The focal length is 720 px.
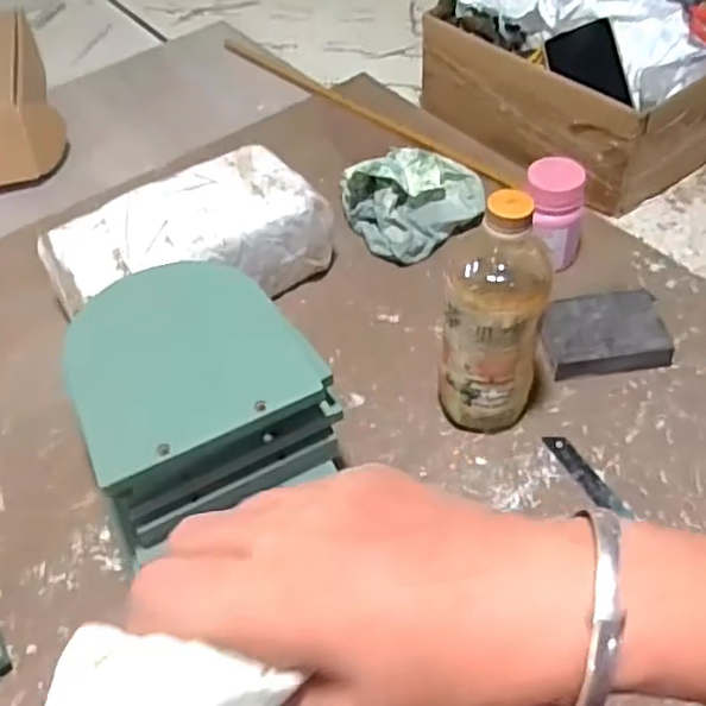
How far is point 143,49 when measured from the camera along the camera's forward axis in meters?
1.102

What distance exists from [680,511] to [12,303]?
2.058 feet

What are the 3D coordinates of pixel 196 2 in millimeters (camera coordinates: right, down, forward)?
(-259, -581, 1196)

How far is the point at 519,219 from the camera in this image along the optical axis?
454 millimetres

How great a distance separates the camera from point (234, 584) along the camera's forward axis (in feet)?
0.645

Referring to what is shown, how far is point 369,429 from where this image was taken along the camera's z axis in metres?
0.600

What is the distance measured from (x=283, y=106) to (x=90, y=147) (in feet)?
0.829

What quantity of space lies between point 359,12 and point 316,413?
2.826ft

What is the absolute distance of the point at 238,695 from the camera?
181mm

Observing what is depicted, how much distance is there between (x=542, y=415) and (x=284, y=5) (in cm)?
85.5

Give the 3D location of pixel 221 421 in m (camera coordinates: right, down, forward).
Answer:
(-0.081, 0.042, 0.448)

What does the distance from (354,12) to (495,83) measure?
42.9 centimetres

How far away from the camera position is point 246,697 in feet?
0.598

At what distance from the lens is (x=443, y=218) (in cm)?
73.1

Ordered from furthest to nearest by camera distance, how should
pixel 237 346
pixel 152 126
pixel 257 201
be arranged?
pixel 152 126 > pixel 257 201 > pixel 237 346

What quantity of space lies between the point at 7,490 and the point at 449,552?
49.3 centimetres

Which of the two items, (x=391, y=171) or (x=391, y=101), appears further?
(x=391, y=101)

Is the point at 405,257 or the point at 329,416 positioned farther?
the point at 405,257

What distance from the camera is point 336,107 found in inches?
35.93

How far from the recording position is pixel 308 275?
27.85 inches

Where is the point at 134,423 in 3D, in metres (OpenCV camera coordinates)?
(-0.135, 0.044, 0.448)

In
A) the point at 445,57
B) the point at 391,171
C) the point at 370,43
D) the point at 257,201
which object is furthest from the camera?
the point at 370,43

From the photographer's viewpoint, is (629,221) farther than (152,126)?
No
